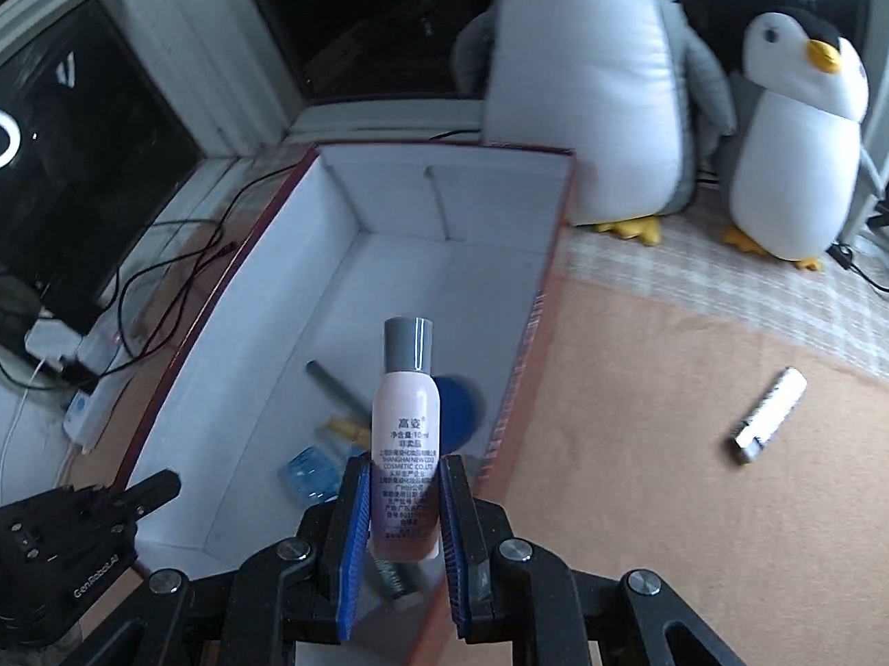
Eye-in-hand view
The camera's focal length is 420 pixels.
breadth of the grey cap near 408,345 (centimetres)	1.4
